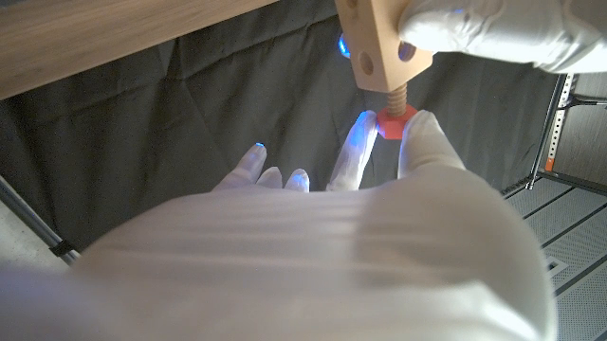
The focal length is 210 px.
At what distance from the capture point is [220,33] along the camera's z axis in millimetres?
397

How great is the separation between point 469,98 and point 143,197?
0.898m

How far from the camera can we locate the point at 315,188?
0.591 metres

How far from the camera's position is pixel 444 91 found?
59.9 cm

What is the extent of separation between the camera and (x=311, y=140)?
535mm

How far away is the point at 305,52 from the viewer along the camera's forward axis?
457 mm

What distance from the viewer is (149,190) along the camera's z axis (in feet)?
1.525

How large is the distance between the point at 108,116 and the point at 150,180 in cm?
13.1

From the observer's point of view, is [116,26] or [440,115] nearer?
[116,26]

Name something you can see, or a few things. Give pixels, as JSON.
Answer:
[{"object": "screw", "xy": [397, 98]}, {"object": "block", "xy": [381, 43]}]

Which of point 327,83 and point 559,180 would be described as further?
point 559,180

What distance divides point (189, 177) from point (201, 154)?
0.058 m

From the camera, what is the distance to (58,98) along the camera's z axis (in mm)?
367

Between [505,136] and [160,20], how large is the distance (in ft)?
3.273

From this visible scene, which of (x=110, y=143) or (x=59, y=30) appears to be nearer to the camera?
(x=59, y=30)

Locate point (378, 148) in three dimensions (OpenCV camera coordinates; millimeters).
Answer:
(207, -79, 609)

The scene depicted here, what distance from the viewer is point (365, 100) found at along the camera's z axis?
54.1 centimetres

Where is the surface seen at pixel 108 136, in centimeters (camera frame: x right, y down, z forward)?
(-38.4, -7.3, 40.8)
